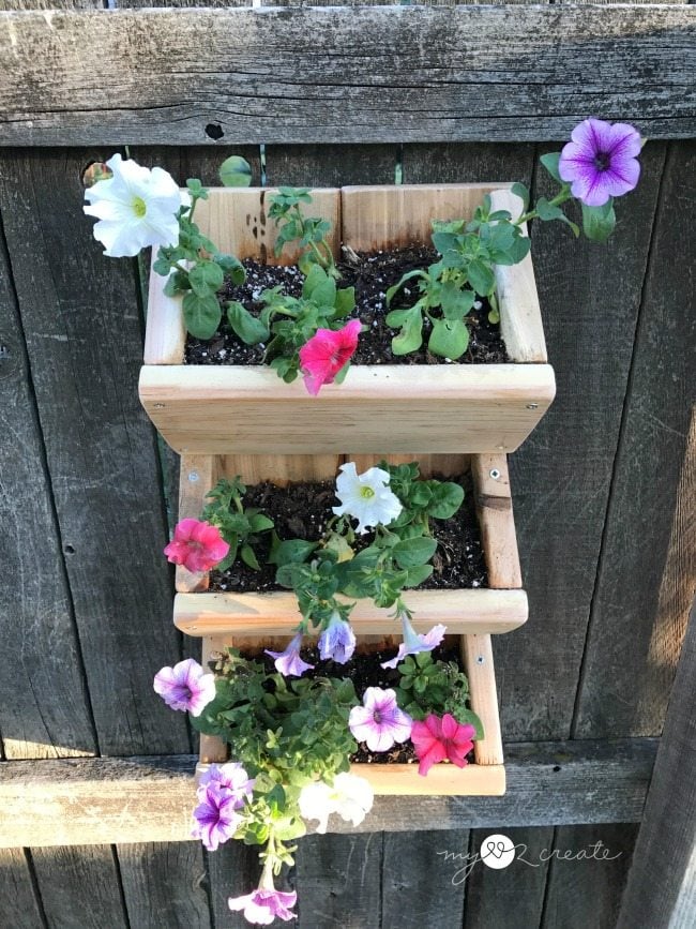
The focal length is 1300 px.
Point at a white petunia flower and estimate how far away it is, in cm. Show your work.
Location: (134, 208)
Endpoints: (126, 256), (140, 166)
Apparent size = √((140 − 126)² + (256 − 166)²) = 91 px
True size ≈ 6.6 cm
Distance from the camera = focal length × true size ÷ apparent size = 1300 × 6.6 ÷ 91 = 94.3 cm
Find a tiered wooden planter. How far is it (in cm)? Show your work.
Location: (359, 433)
Endpoints: (316, 193), (440, 793)
Apparent size = √((440 − 316)² + (793 − 193)²) = 613 px
True size ≈ 50.3 cm
Distance from the camera = focal length × true size ÷ apparent size = 1300 × 50.3 ÷ 613 = 106.7 cm
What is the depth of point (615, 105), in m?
1.13
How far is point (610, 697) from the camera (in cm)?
149.9
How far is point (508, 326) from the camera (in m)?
1.03
